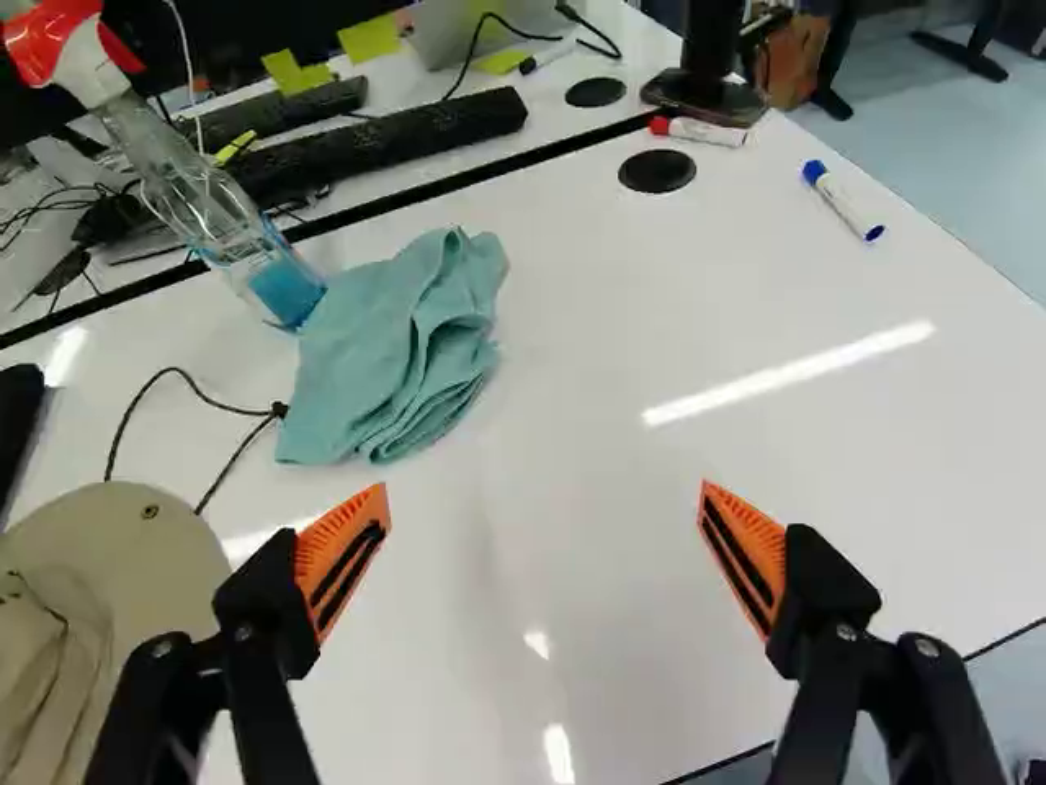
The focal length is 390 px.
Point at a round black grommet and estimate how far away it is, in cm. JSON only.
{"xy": [657, 172], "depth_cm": 46.3}
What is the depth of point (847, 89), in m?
1.814
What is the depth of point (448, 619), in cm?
25.4
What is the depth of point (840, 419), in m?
0.284
